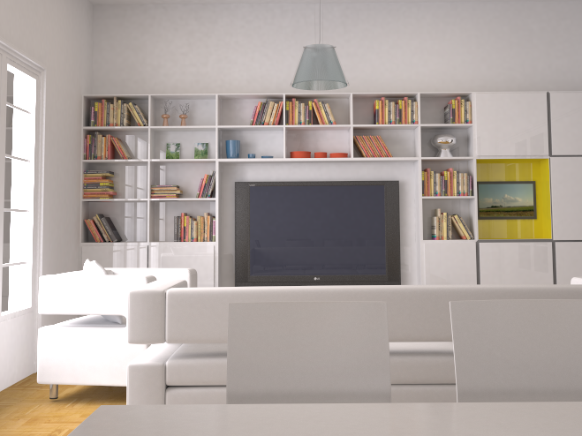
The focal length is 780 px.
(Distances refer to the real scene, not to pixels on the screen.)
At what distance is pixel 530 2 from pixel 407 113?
1.84m

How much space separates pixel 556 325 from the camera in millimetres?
2360

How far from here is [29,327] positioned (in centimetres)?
630

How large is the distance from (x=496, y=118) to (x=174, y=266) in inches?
137

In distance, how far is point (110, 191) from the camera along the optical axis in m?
7.79

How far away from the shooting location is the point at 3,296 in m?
5.87

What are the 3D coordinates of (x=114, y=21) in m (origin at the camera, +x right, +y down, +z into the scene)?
(-1.85, -2.06, 8.10)

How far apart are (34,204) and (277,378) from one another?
15.0ft

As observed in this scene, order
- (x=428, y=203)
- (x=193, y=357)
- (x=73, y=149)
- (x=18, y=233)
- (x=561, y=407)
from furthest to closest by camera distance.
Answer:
(x=428, y=203)
(x=73, y=149)
(x=18, y=233)
(x=193, y=357)
(x=561, y=407)

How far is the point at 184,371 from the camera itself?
12.7 ft

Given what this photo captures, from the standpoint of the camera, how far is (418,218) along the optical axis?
7785 mm

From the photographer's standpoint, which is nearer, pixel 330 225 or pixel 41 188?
pixel 41 188

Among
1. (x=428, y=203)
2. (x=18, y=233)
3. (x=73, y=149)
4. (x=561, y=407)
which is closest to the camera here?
(x=561, y=407)

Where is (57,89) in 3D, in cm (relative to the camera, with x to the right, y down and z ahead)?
(-208, -115, 693)

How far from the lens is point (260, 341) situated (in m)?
2.34

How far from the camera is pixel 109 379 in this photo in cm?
521

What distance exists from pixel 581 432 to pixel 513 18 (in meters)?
7.11

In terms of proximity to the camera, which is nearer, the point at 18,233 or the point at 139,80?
the point at 18,233

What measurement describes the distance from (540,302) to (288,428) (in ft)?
3.41

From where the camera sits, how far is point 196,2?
26.3 feet

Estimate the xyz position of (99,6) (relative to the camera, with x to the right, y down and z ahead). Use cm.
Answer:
(-202, -222, 810)

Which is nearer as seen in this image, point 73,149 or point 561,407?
point 561,407

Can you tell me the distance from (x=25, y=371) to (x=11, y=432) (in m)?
1.73
